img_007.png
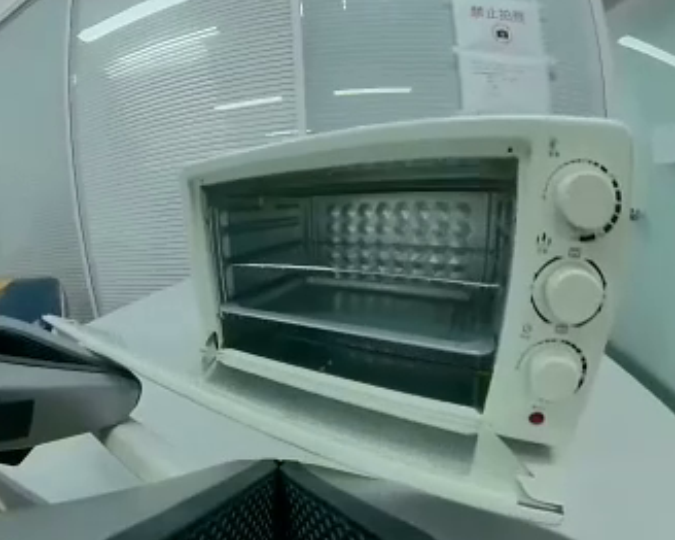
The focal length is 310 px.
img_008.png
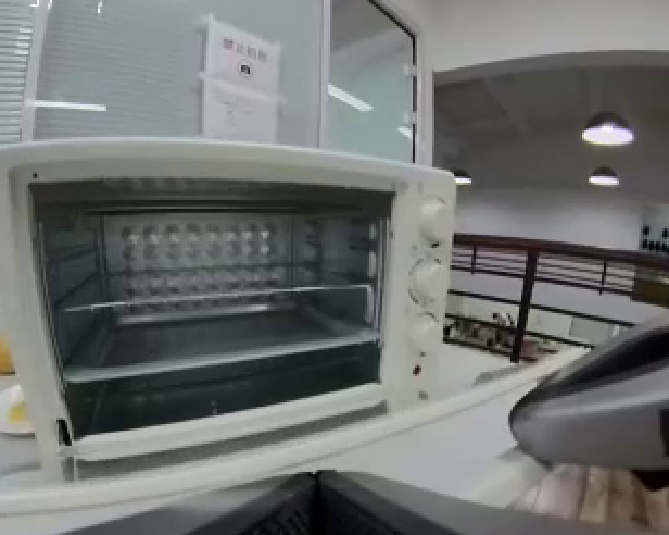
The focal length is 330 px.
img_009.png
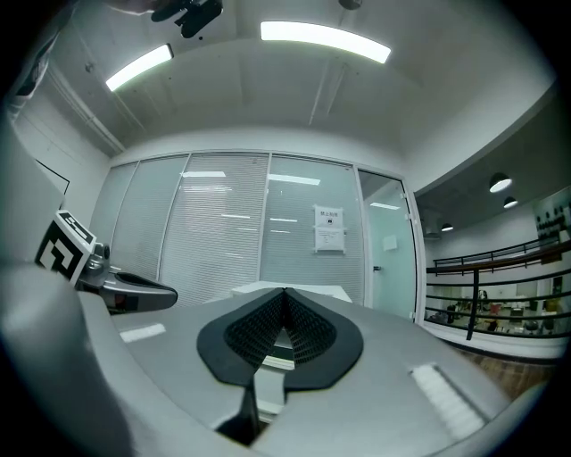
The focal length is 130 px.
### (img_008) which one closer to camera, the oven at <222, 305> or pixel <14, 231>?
Pixel <14, 231>.

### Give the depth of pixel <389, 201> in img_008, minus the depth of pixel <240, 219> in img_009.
-94.4 cm.

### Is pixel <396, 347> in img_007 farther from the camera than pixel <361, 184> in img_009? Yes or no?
No.

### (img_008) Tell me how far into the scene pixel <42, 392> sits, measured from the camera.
17.8 cm.

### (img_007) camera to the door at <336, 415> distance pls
29.5 cm.

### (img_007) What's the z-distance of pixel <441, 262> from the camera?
46.9 cm.

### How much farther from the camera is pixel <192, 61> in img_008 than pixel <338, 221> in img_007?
41.5 cm.

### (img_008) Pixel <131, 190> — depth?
23.0 cm.

